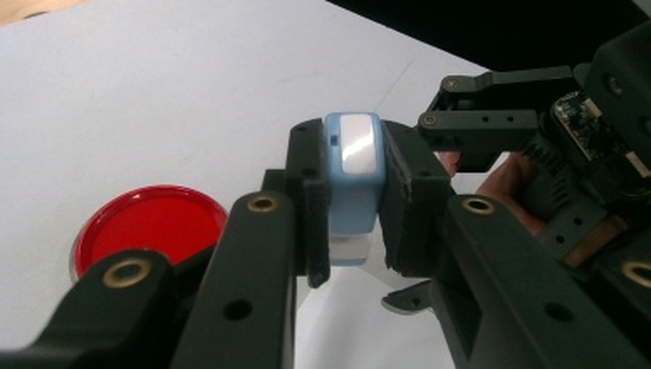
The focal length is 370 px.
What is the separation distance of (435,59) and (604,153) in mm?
315

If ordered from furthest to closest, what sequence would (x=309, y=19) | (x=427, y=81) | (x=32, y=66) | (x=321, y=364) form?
(x=309, y=19) → (x=427, y=81) → (x=32, y=66) → (x=321, y=364)

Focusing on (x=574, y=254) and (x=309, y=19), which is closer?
(x=574, y=254)

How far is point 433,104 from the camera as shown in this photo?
174 millimetres

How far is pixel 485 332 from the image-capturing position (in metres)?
0.061

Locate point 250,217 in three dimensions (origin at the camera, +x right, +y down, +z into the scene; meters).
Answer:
(-0.015, 0.007, 0.073)

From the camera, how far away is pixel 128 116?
26.1cm

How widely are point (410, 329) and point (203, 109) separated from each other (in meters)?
0.214

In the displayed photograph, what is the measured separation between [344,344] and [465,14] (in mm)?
578

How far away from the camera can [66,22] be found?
1.029ft

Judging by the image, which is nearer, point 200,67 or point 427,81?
point 200,67

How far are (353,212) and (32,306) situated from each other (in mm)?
165

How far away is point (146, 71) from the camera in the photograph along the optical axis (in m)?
0.297

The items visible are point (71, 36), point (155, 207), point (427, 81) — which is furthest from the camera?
point (427, 81)

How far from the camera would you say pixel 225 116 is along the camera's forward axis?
28.3 centimetres

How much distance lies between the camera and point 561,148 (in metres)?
0.152

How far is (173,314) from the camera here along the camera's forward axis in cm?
6.3

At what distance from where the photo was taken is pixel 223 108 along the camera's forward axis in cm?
29.0

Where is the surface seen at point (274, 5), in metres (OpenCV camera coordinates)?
(-0.060, -0.210, 0.428)

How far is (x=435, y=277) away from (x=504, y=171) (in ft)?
0.396

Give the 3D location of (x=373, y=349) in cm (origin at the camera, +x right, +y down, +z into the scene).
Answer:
(2.5, 8.7, 19.0)

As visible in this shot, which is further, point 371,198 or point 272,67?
point 272,67

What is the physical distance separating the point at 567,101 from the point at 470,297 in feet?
0.392
